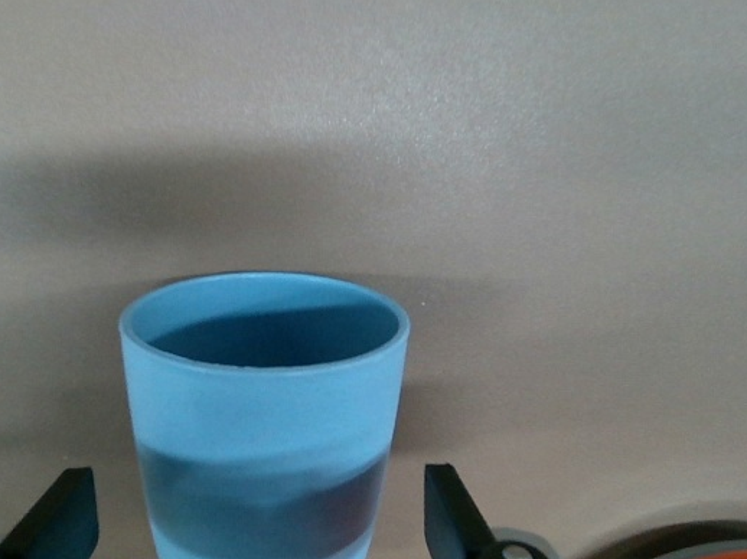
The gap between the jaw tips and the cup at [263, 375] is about 5 centimeters.
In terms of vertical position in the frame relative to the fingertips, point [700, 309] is further up.
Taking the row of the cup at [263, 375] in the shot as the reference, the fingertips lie below it.
